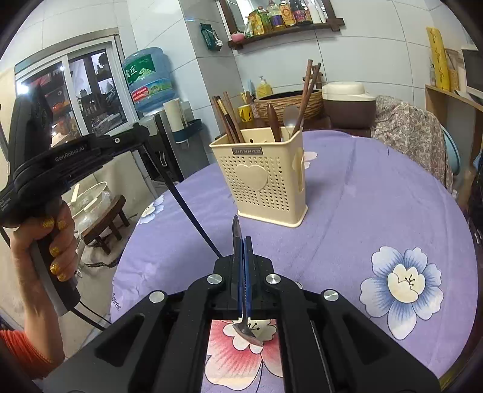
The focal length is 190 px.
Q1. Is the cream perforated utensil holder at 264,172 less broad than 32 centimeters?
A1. yep

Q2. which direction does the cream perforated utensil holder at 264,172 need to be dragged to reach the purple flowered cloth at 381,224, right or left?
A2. right

